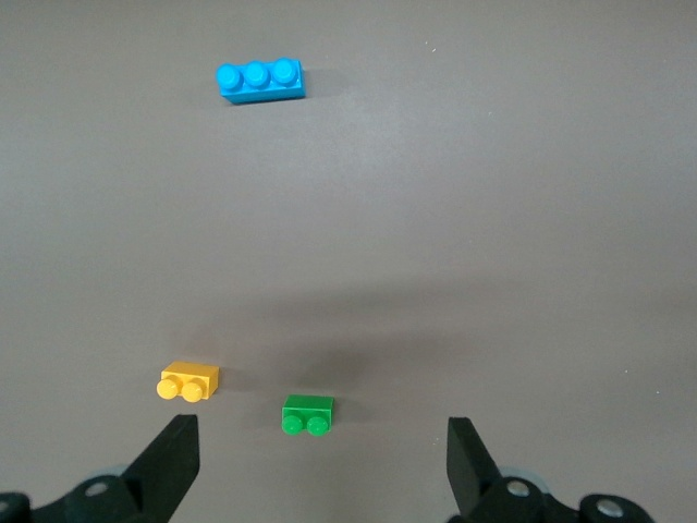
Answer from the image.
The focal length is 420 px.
- What distance is the green brick from the camera at (inches)? Answer none if you can't see it.
= 21.1
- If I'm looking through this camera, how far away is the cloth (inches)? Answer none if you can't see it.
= none
- Is the camera more than 30 in away from the yellow block? Answer yes or no. Answer none if you can't see it.
= No.
